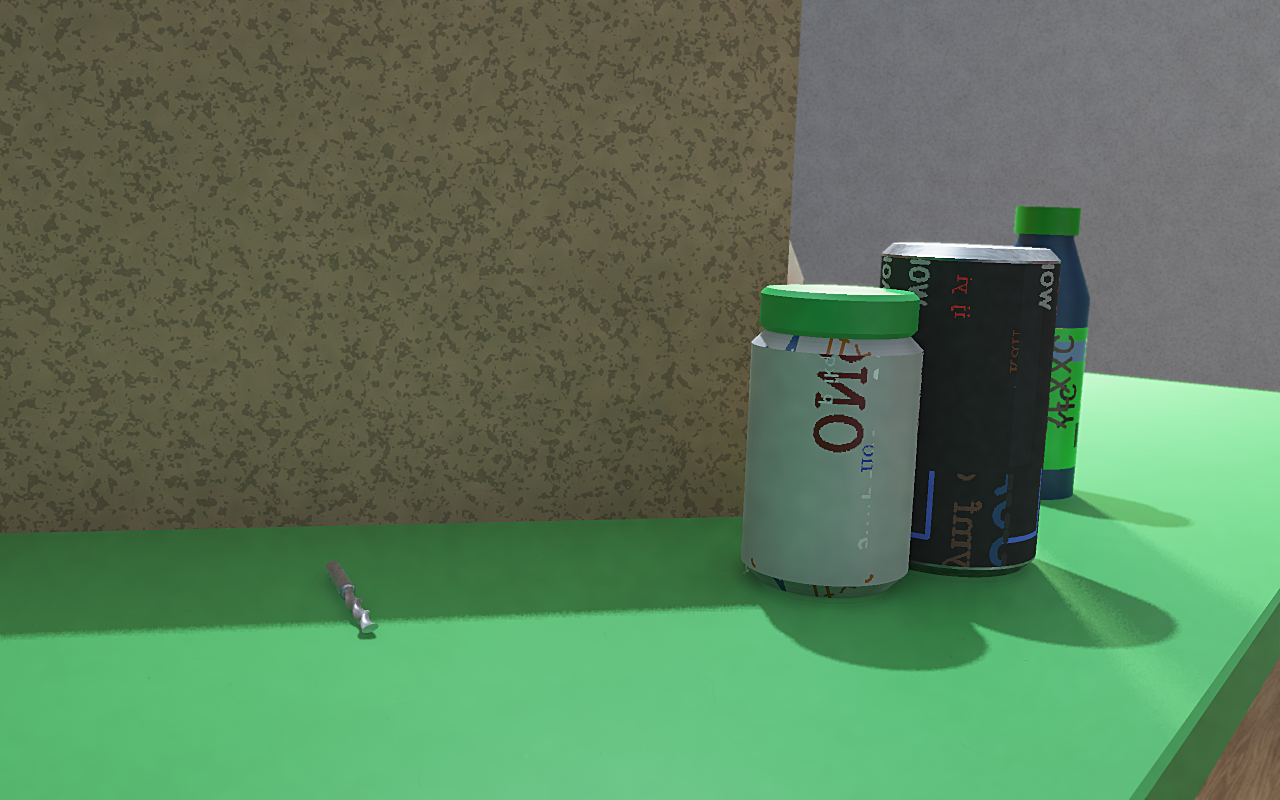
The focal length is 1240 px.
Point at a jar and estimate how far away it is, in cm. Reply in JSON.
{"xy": [832, 439], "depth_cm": 41.7}
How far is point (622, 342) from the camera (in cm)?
52.0
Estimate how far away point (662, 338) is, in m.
0.523
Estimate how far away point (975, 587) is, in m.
0.450
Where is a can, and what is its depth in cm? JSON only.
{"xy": [978, 401], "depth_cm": 44.9}
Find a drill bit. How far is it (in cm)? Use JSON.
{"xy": [349, 596], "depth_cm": 40.2}
